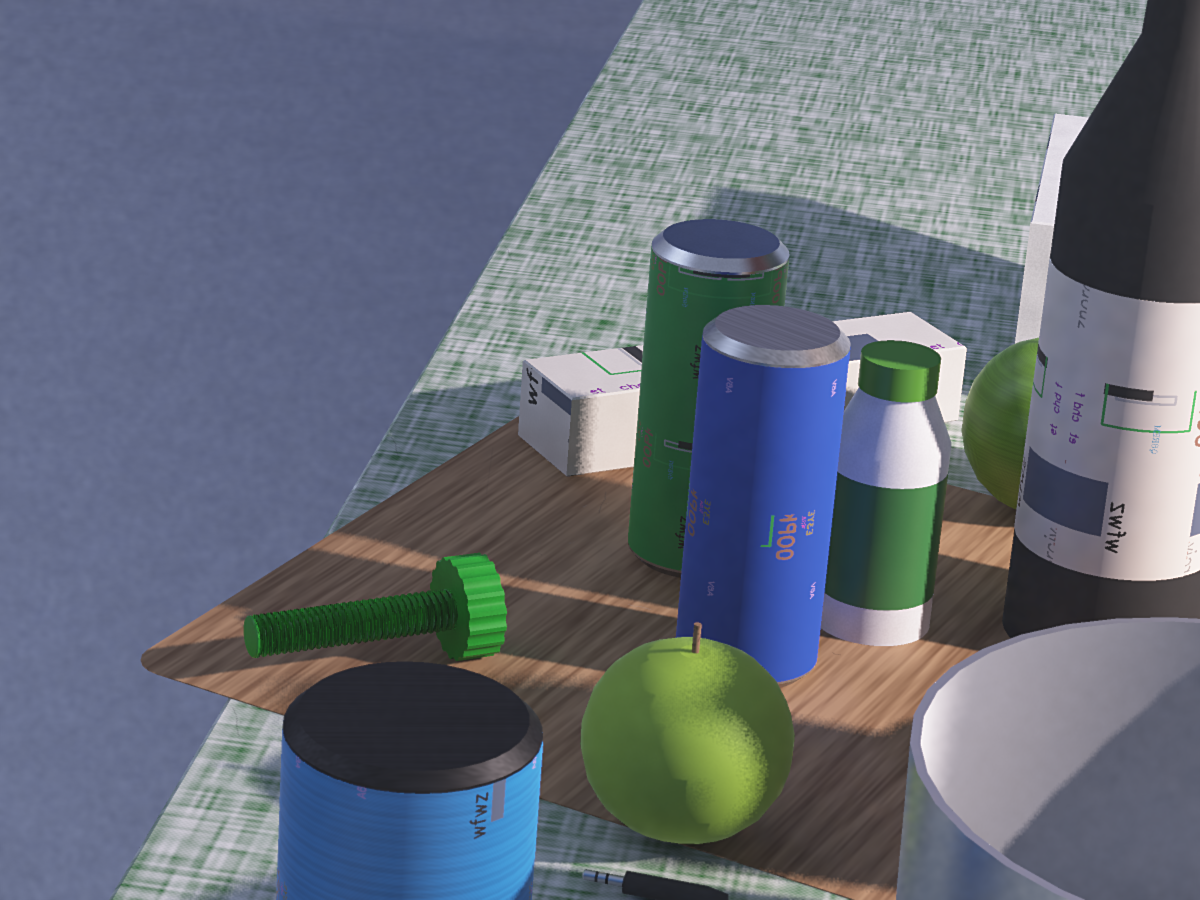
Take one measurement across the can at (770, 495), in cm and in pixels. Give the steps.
True span ~ 5.2 cm
Edges: (689, 487), (833, 502)
Apparent span = sqrt((833 - 689)**2 + (502 - 487)**2) = 145 px
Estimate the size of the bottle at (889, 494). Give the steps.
True span ~ 11.6 cm
Edges: (874, 645), (906, 341)
Apparent span = sqrt((906 - 874)**2 + (645 - 341)**2) = 306 px
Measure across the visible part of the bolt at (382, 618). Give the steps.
True span ~ 9.6 cm
Edges: (244, 638), (504, 601)
Apparent span = sqrt((504 - 244)**2 + (638 - 601)**2) = 263 px
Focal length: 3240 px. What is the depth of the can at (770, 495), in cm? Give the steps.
Depth = focal length * true span / apparent span = 3240 * 5.2 / 145 = 116.2 cm
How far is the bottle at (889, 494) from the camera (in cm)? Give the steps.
Depth = focal length * true span / apparent span = 3240 * 11.6 / 306 = 122.8 cm
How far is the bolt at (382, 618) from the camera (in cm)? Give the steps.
Depth = focal length * true span / apparent span = 3240 * 9.6 / 263 = 118.3 cm
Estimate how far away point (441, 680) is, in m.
0.940
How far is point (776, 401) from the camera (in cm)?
113.9
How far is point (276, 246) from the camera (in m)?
3.527
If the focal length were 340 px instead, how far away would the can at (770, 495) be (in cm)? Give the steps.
Depth = focal length * true span / apparent span = 340 * 5.2 / 145 = 12.2 cm
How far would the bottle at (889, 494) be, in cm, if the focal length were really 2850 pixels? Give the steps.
Depth = focal length * true span / apparent span = 2850 * 11.6 / 306 = 108.0 cm
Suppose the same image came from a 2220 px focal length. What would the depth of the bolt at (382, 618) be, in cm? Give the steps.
Depth = focal length * true span / apparent span = 2220 * 9.6 / 263 = 81.0 cm
